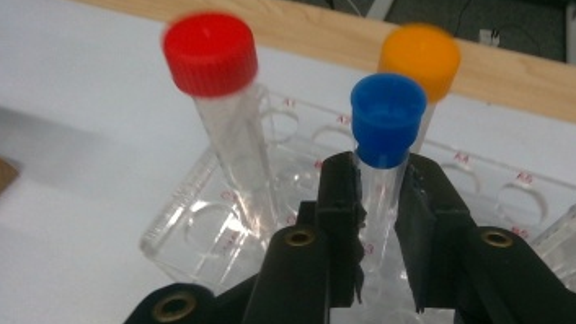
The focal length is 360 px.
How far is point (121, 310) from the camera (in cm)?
16.3
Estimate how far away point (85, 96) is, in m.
0.236
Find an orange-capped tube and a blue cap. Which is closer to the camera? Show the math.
Orange-capped tube: pixel (420, 51), depth ≈ 9.1 cm
Blue cap: pixel (389, 98), depth ≈ 6.3 cm
Compare the depths: 6.3 < 9.1
Closer to the camera: blue cap
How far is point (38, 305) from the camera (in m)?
0.162
